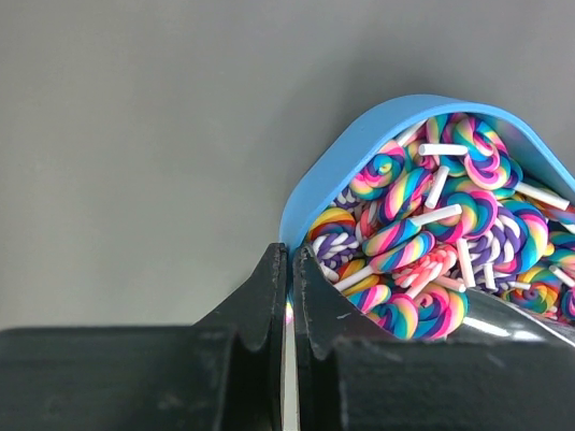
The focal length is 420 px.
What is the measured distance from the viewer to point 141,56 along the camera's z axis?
0.151 metres

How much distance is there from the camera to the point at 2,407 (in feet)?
0.103

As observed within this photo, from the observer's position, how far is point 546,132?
18.0 centimetres

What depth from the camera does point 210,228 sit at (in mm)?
179

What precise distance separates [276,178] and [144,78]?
6.4 cm

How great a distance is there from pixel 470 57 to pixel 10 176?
187 millimetres

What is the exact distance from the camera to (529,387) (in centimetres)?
3.1

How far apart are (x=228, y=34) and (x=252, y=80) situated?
18 mm

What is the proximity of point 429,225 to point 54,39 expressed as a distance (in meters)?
0.149

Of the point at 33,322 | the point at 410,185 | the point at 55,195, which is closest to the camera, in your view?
the point at 410,185

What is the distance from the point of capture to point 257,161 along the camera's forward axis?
0.559 ft

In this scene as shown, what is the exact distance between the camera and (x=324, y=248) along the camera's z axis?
0.493ft

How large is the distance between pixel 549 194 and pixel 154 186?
6.10 inches

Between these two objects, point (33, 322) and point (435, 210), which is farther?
point (33, 322)

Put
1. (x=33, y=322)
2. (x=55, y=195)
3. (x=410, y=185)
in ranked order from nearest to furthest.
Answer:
(x=410, y=185)
(x=55, y=195)
(x=33, y=322)

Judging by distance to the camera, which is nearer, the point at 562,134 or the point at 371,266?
the point at 371,266

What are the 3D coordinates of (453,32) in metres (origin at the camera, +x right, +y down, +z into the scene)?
(0.064, -0.071, 0.160)

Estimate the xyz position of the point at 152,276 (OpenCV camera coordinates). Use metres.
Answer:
(-0.059, 0.027, 0.185)

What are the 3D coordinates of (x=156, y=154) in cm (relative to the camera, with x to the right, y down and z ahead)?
(-5.2, -2.4, 16.5)

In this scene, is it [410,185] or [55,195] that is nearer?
[410,185]

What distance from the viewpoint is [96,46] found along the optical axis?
0.148m

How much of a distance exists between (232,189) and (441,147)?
8.2 centimetres

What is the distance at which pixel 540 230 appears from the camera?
15.6cm
